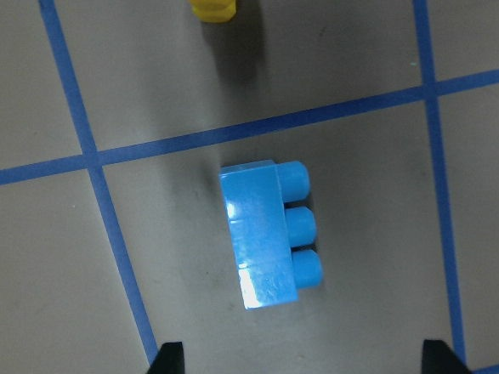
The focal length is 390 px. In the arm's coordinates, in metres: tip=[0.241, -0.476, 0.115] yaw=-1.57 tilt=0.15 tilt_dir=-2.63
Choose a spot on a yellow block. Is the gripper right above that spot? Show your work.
Yellow block: pixel (208, 14)
Spot straight below the gripper: (283, 264)
Offset right in the image ≈ -0.043 m
Offset up in the image ≈ 0.150 m
Image right, in the arm's axes = (cos(yaw), sin(yaw)) = (cos(-1.57), sin(-1.57)) = (0.001, -1.000)
Image up, in the arm's axes = (-sin(yaw), cos(yaw)) = (1.000, 0.001)
Move = offset right × image right + offset up × image up = -0.043 × (0.001, -1.000) + 0.150 × (1.000, 0.001) = (0.150, 0.043) m
New position = tip + move = (0.241, -0.476) + (0.150, 0.043) = (0.391, -0.433) m
Length of the move = √(0.150² + 0.043²) = 0.156 m
Lined up (within 0.02 m)? 0.156 ≥ 0.02, so no
